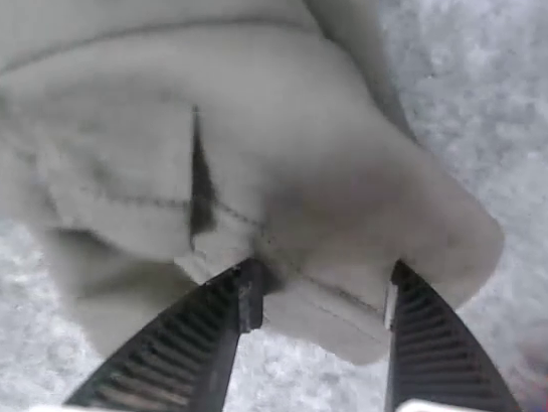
How far is the surface at [354, 42] from where the picture was taken? Use mm. Reply in plain English.
Answer: 106 millimeters from the camera.
Is the surface at [368, 178] further away from the camera than the surface at [500, 285]?
Answer: No
Camera-to-surface at [167, 14] range? Use mm. Reply in plain English.
Answer: Depth: 103 millimeters.
What distance is the surface at [115, 30] from the camera at? Use mm. Reply in plain English.
Answer: I'd estimate 104 millimeters.
Which is closest to the camera between the surface at [426, 305] and the surface at [547, 382]? Reply in plain English.
Answer: The surface at [426, 305] is closer.
The surface at [115, 30] is how far from the surface at [426, 305]? Use mm. Reply in plain English.
Answer: About 96 millimeters.
